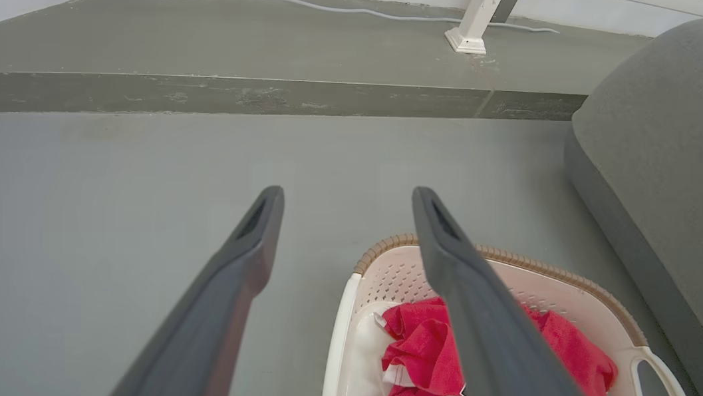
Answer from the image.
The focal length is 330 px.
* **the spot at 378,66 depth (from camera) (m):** 0.57
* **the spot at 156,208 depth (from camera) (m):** 0.42
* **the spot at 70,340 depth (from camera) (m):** 0.33
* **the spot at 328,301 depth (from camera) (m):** 0.41
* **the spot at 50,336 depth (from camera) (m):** 0.32
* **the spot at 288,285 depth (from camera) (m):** 0.41
